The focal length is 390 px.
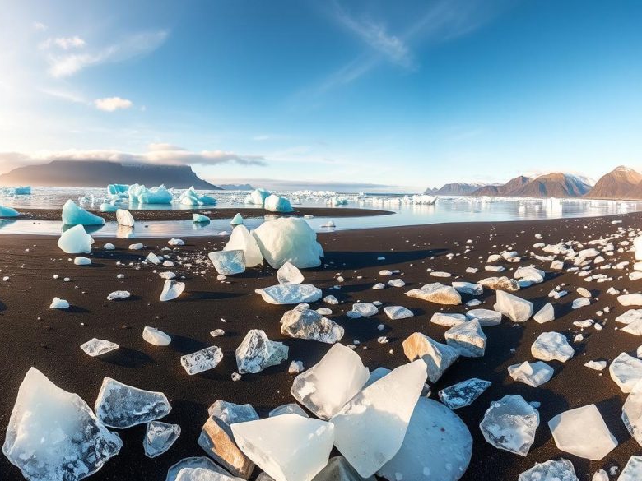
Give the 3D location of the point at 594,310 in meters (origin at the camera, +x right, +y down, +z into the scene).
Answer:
(2.50, 0.64, 3.50)

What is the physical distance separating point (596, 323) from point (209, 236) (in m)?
8.07

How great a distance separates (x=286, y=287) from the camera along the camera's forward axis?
3895 millimetres

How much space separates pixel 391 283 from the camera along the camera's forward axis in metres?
4.49

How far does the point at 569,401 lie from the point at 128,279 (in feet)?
14.4

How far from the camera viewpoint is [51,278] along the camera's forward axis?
453 centimetres

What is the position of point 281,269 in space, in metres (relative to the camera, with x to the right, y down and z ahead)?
(-0.47, 0.35, 4.61)

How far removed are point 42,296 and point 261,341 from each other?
266 cm

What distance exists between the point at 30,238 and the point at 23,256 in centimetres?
252

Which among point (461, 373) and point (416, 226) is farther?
point (416, 226)

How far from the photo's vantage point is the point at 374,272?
5.22 metres

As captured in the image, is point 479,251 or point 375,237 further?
point 375,237

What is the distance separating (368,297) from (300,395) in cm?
209

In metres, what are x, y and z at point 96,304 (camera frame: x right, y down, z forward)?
(-2.08, 0.60, 3.62)

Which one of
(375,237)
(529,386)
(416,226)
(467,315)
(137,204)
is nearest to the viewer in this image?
(529,386)

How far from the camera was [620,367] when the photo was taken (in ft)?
7.65

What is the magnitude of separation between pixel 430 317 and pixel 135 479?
2.47m

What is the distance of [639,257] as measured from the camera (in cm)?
545

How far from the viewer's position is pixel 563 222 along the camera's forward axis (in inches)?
572

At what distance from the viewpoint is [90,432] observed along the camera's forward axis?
1.72m

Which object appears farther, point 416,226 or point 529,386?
point 416,226

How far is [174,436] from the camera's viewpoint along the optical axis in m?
1.81

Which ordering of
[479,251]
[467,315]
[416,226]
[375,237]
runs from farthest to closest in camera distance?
[416,226], [375,237], [479,251], [467,315]
